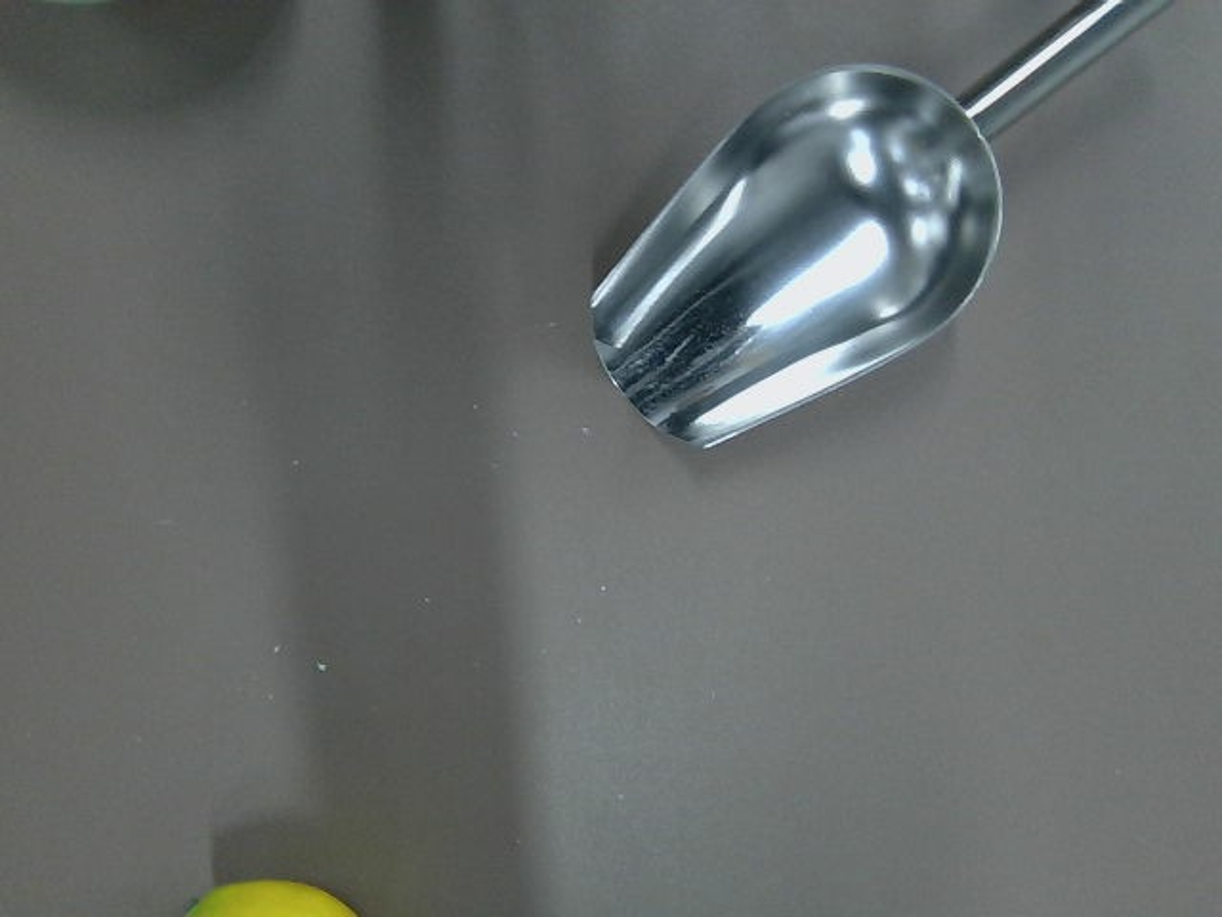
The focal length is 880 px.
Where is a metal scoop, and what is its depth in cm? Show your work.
Pixel: (802, 247)
Endpoints: (784, 88), (979, 283)
Apparent span = sqrt((979 - 784)^2 + (283 - 88)^2) = 276 px
Real span: about 9.2 cm
Distance = focal length * real span / apparent span = 880 * 9.2 / 276 = 29.3 cm
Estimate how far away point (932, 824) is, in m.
0.357
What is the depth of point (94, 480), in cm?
35.2
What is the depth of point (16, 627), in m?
0.359
